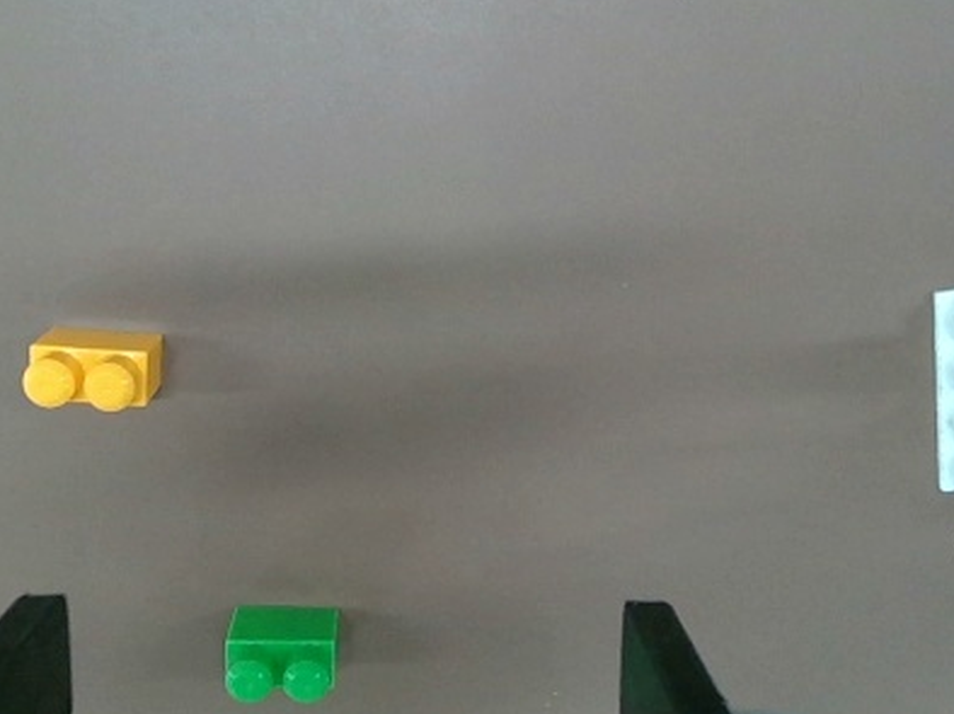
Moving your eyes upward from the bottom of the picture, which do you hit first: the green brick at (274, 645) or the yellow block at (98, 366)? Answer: the green brick
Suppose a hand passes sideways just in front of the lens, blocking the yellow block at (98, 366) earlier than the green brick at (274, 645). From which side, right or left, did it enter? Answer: left
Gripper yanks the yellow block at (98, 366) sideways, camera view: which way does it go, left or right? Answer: right
